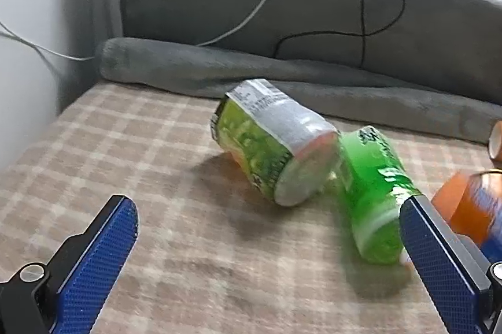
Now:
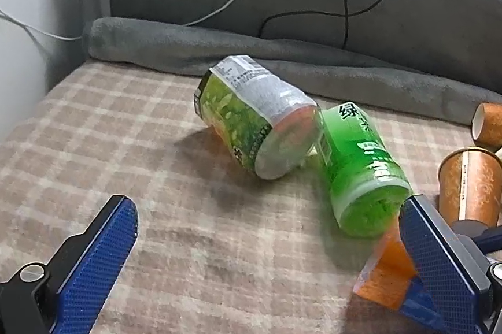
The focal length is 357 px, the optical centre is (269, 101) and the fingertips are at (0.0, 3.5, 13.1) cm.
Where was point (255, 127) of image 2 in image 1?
[275, 155]
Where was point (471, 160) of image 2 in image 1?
[491, 183]
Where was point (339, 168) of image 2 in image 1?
[360, 195]
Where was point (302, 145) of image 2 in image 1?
[321, 170]
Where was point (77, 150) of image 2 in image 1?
[90, 176]
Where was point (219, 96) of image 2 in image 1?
[237, 122]
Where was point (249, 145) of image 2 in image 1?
[269, 173]
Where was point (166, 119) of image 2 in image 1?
[181, 143]
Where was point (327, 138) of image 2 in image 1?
[347, 164]
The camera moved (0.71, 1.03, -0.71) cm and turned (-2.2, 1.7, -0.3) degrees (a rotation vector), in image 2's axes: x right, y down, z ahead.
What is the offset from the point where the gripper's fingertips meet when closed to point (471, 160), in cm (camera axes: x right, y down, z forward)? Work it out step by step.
Match in image 1: (491, 183)
Lens distortion: too large to triangulate
Estimated depth ≈ 28.4 cm
Right of the camera ≈ 18.4 cm
Down from the camera ≈ 5.4 cm
From the fingertips = (right, down, depth) − fingertips = (18.4, 5.4, 28.4) − (0.0, 3.5, 13.1) = (18.4, 1.9, 15.3) cm
Is that point where the fingertips would close? no
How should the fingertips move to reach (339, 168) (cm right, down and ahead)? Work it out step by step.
Match in image 1: (360, 195)
Lens distortion: too large to triangulate
Estimated depth ≈ 27.6 cm
Right of the camera ≈ 5.5 cm
Down from the camera ≈ 5.4 cm
From the fingertips = (right, down, depth) − fingertips = (5.5, 5.4, 27.6) − (0.0, 3.5, 13.1) = (5.5, 1.9, 14.5) cm
Is that point where the fingertips would close? no
